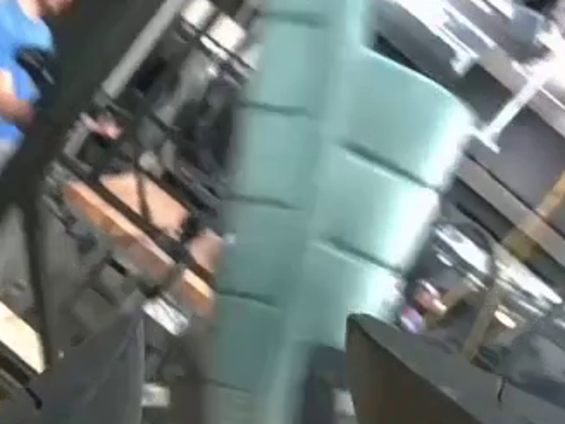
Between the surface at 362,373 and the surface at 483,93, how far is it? Roughly 478.8 centimetres.
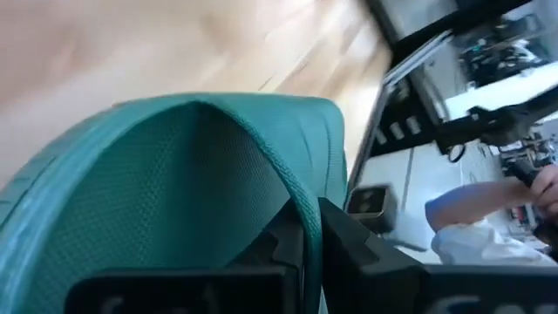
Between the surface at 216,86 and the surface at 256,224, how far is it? Roughly 12.2 centimetres.
